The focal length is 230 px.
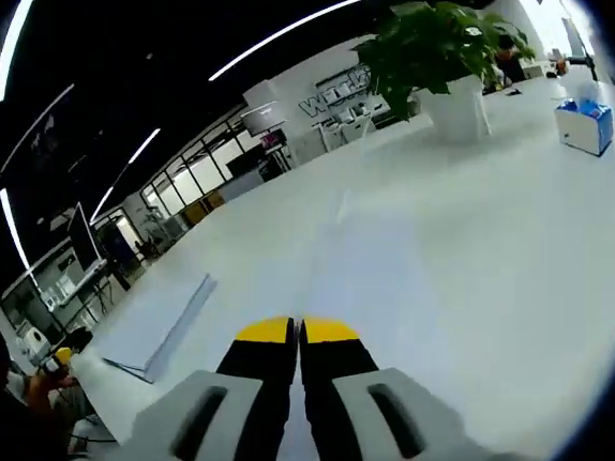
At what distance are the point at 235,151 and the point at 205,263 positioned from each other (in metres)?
5.431

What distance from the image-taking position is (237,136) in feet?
16.888

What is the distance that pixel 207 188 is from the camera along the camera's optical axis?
17.489 ft

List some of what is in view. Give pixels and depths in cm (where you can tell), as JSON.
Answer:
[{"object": "potted plant", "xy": [432, 54], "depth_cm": 25.8}, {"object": "blue tissue box", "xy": [585, 125]}]

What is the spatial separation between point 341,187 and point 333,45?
17.702ft

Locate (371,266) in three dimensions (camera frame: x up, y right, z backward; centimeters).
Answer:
(-3.7, 6.5, -22.3)

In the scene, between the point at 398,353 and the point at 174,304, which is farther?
the point at 174,304

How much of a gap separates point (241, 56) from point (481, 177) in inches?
150.77

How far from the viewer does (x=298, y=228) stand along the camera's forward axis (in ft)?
1.330

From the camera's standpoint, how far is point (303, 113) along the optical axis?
4.754 m

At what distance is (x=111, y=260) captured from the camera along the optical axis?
2.175 feet

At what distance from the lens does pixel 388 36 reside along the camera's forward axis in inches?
11.09

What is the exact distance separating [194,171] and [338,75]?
165.39 inches

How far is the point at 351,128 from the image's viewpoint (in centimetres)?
244.3

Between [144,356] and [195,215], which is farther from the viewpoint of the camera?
[195,215]

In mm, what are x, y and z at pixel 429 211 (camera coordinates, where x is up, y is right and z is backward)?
(22, 150, -249)

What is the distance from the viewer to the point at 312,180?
0.702 meters

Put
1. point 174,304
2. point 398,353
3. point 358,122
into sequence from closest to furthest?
point 398,353 → point 174,304 → point 358,122
